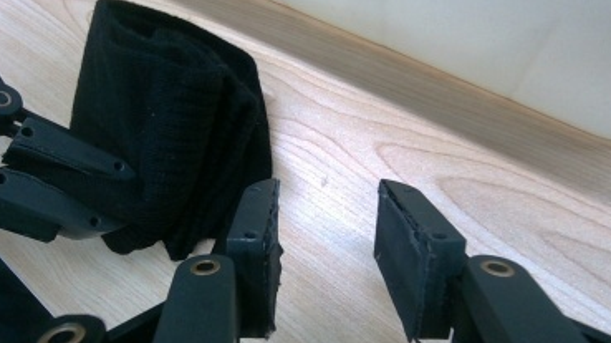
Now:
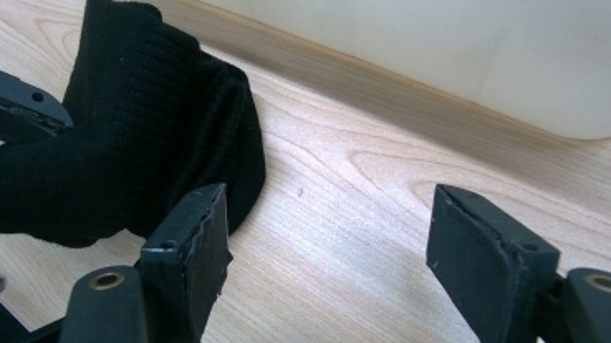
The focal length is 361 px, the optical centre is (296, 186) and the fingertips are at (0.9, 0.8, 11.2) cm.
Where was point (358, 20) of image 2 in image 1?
[394, 8]
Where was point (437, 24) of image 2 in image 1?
[481, 14]
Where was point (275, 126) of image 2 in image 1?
[300, 114]
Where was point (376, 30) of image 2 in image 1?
[412, 19]
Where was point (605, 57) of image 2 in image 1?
out of view
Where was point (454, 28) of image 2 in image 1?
[498, 20]
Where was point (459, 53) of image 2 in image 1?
[500, 46]
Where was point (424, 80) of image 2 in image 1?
[458, 73]
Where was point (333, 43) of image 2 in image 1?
[364, 32]
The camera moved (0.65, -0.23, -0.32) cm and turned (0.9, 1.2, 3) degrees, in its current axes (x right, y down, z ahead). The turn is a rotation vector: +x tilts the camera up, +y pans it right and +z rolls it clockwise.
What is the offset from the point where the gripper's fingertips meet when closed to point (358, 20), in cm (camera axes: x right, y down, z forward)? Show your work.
Same point in image 1: (394, 8)
Lens distortion: small
Corrected for the turn = (394, 8) rotated by (-0.9, -1.2, -3) degrees = (376, 11)
Disparity in x = 376 - 358 = 18 px
Pixels from centre = 376 - 296 = 80 px
Depth = (focal length * move right - pixels from centre * move ahead) / disparity = (361 * 0.65 - 80 * (-0.32)) / 18 = (234.65 - (-25.6)) / 18 = 260.25 / 18 = 14.5 cm
Right of the camera = (x - centre x) * depth / focal length = (358 - 296) * 14.5 / 361 = 2.5 cm
Down from the camera = (y - centre y) * depth / focal length = (20 - 186) * 14.5 / 361 = -6.7 cm
Offset = (right, down, depth) - fingertips = (2.5, -6.7, 14.5) - (0.9, 0.8, 11.2) = (1.6, -7.5, 3.3) cm
If I closed now, would that point be between the fingertips? no
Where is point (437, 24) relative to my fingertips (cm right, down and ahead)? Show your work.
Same point in image 1: (481, 14)
Lens distortion: small
Corrected for the turn = (481, 14) rotated by (-0.9, -1.2, -3) degrees = (461, 14)
Disparity in x = 461 - 437 = 24 px
Pixels from centre = 461 - 296 = 165 px
Depth = (focal length * move right - pixels from centre * move ahead) / disparity = (361 * 0.65 - 165 * (-0.32)) / 24 = (234.65 - (-52.8)) / 24 = 287.45 / 24 = 12.0 cm
Right of the camera ≈ 4.8 cm
Down from the camera ≈ -5.5 cm
Offset = (right, down, depth) - fingertips = (4.8, -5.5, 12.0) - (0.9, 0.8, 11.2) = (3.9, -6.3, 0.8) cm
If I closed now, would that point be between the fingertips? no
